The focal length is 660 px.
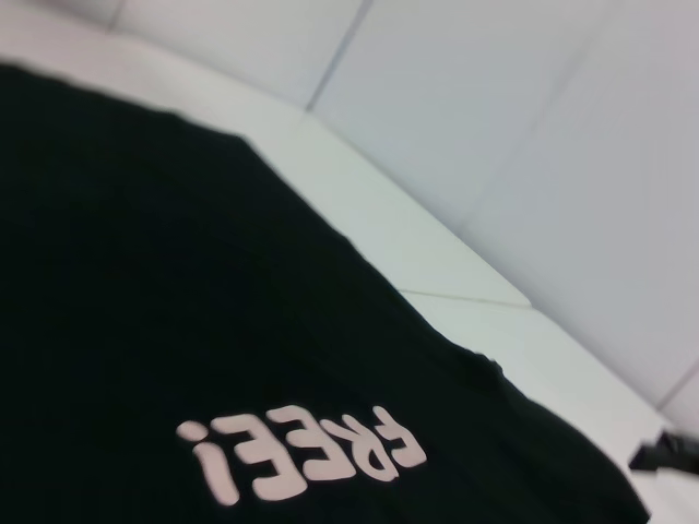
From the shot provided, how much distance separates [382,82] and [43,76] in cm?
59.6

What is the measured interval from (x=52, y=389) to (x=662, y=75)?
0.818 meters

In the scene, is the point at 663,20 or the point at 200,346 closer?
the point at 200,346

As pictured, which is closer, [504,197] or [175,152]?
[175,152]

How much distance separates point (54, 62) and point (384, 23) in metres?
0.576

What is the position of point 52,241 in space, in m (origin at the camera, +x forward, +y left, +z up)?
(0.377, 0.162, 0.014)

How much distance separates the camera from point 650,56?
0.849 m

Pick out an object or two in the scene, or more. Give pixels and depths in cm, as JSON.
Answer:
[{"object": "lettering", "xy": [329, 469], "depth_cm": 34.1}]

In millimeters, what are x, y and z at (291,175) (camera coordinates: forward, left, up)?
(771, 59, 105)

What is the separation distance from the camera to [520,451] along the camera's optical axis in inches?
18.92

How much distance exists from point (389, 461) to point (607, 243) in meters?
0.602

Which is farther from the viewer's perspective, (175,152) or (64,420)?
(175,152)

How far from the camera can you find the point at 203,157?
64.0 cm

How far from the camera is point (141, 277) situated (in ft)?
1.303

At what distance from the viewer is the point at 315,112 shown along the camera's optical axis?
45.22 inches

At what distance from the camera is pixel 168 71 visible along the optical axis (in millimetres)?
867

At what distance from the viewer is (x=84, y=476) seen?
0.830 ft

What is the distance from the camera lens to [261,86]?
3.523 ft
